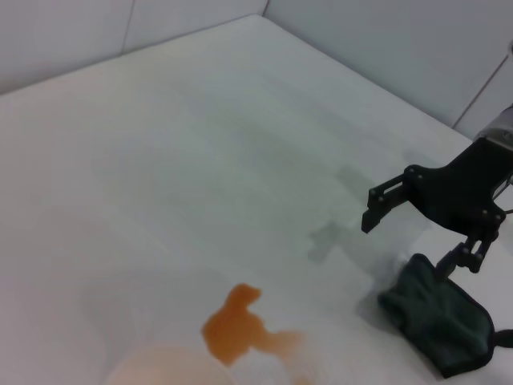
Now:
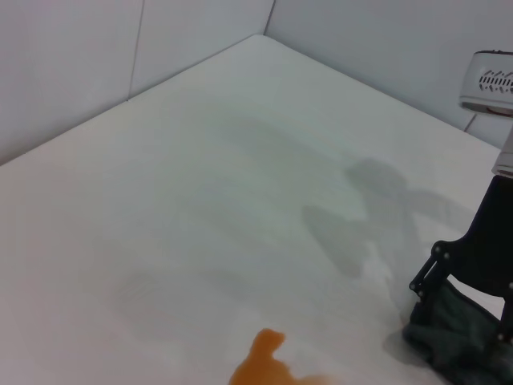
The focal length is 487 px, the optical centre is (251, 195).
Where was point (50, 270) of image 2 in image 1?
[28, 204]
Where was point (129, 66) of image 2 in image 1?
[124, 21]
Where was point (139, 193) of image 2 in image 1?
[124, 144]
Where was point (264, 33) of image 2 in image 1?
[263, 14]
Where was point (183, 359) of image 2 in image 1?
[157, 302]
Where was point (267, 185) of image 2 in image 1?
[254, 153]
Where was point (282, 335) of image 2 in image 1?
[258, 291]
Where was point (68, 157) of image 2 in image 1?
[55, 102]
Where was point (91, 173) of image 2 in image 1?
[77, 120]
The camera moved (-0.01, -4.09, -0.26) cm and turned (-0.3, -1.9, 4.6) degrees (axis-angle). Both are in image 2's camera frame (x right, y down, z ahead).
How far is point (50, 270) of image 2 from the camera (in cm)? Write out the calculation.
In image 1: (28, 204)
Lens distortion: small
With the camera's turn undone = (28, 204) rotated by (0.3, 1.9, -4.6) degrees = (49, 218)
Parallax in y = 218 - 270 = -52 px
Pixels from centre = 218 - 195 = 23 px
Depth = (focal length × move down - pixels from centre × move ahead) / parallax = (487 × (-4.09) - 23 × (-0.26)) / (-52) = (-1991.83 - (-5.98)) / (-52) = -1985.85 / (-52) = 38.2 cm
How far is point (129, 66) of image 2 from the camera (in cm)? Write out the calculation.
In image 1: (124, 21)
Lens distortion: small
With the camera's turn undone = (124, 21) rotated by (0.3, 1.9, -4.6) degrees = (127, 30)
Parallax in y = 30 - 66 = -36 px
Pixels from centre = 30 - 195 = -165 px
Depth = (focal length × move down - pixels from centre × move ahead) / parallax = (487 × (-4.09) - (-165) × (-0.26)) / (-36) = (-1991.83 - 42.9) / (-36) = -2034.73 / (-36) = 56.5 cm
